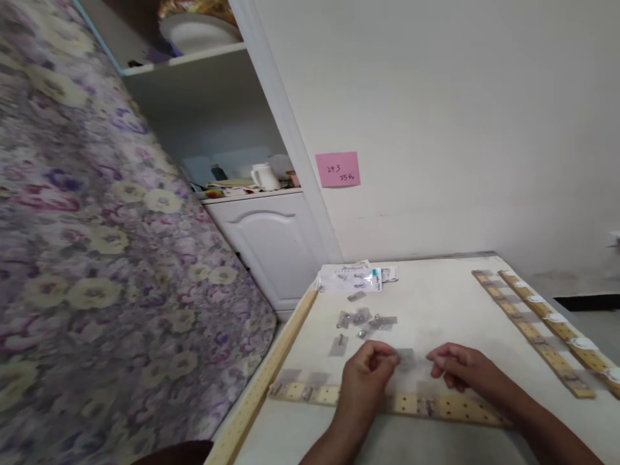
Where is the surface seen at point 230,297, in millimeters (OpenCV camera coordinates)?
(-311, 362, 1036)

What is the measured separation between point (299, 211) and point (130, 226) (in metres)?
0.485

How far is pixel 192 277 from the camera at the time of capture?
95.1 centimetres

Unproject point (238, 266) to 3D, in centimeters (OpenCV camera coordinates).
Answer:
(-28.1, 19.1, 102.8)

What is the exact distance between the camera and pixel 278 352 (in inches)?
20.38

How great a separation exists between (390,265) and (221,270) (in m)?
0.676

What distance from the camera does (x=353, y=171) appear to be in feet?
2.257

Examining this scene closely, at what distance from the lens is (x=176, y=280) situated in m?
0.917

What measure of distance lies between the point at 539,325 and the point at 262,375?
1.952 feet

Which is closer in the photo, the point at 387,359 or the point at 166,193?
the point at 387,359

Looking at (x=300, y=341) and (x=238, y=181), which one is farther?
(x=238, y=181)

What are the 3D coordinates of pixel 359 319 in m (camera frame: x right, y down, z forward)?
(0.130, 0.298, 0.536)

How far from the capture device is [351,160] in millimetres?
672

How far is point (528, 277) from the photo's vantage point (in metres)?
0.659

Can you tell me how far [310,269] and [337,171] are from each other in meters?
0.572

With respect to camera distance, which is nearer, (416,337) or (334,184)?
(416,337)

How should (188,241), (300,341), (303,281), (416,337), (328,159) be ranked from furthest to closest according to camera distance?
(303,281) > (188,241) > (328,159) > (300,341) > (416,337)

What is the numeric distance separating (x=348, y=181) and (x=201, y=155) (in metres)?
0.880

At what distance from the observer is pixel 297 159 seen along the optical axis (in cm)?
72.6

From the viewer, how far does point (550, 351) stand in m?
0.282

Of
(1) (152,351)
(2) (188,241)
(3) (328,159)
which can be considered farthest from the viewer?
(2) (188,241)

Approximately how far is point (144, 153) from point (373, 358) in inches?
37.76

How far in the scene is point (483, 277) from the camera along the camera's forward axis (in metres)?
0.521
